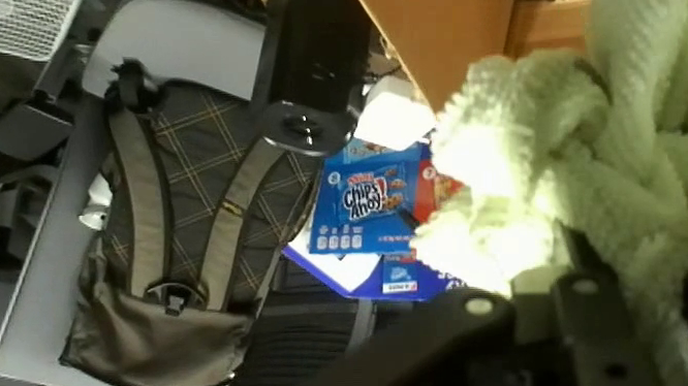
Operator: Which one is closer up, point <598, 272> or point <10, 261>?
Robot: Point <598, 272>
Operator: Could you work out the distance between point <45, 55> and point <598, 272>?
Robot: 2.42 metres
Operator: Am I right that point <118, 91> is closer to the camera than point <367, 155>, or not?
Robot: No
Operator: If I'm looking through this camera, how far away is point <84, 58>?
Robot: 1.50 metres
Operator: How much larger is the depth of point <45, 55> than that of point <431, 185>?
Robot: 1.51 metres
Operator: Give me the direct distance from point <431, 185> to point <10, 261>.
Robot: 1.54 metres
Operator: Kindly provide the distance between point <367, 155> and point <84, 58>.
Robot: 0.83 metres
